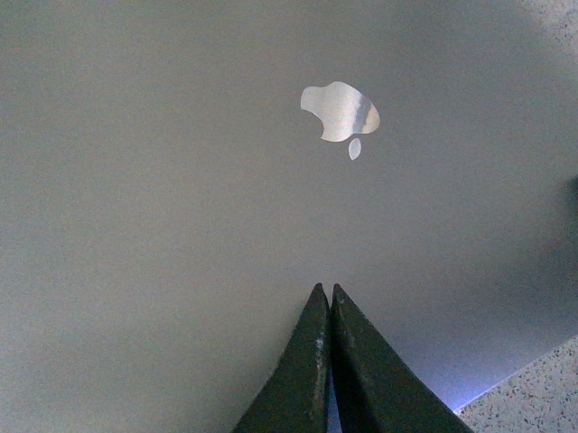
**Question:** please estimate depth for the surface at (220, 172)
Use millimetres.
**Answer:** approximately 122 mm

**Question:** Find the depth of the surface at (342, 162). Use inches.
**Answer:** approximately 5.2 in

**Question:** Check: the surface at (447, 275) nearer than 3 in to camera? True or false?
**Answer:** false

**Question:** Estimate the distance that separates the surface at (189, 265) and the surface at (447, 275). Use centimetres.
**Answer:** approximately 8.3 cm

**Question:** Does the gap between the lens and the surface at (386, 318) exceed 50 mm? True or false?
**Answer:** true

